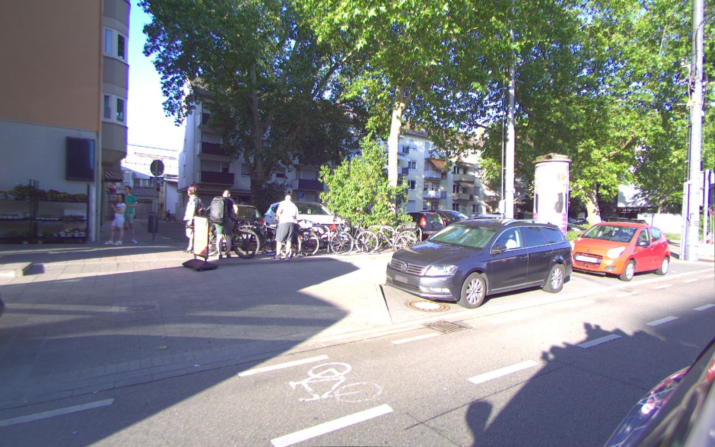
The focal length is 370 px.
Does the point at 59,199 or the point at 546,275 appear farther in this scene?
the point at 59,199

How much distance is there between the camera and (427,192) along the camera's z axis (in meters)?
52.9

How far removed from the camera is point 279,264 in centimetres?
903

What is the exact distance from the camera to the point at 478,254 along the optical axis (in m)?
6.42

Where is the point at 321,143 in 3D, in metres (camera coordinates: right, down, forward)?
(-3.03, -7.12, 36.22)

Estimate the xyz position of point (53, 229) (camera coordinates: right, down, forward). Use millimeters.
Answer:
(-9793, 325, 12077)

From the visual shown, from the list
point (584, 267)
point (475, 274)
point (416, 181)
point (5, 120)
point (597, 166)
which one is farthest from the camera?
point (416, 181)

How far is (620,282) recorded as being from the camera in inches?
353

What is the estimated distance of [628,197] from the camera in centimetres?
5198

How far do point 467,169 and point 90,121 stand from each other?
53645mm

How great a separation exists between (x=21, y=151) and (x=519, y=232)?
14.5 metres

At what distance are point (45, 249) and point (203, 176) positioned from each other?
27.4m

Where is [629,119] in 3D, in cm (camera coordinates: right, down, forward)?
(1464, -509, 1952)

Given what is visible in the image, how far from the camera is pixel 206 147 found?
119 feet

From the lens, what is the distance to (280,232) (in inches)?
369

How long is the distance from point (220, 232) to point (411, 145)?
150ft

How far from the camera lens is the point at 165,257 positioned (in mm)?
8936

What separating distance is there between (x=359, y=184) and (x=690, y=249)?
13.3m

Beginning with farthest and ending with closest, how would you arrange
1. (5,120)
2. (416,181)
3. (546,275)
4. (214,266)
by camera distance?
1. (416,181)
2. (5,120)
3. (214,266)
4. (546,275)

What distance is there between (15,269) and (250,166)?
20.6m

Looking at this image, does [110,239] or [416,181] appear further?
[416,181]

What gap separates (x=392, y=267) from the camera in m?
6.71

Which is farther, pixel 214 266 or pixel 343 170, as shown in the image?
pixel 343 170
